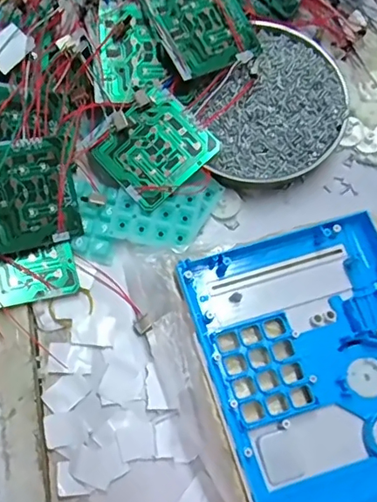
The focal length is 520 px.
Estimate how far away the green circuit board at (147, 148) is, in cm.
37.3
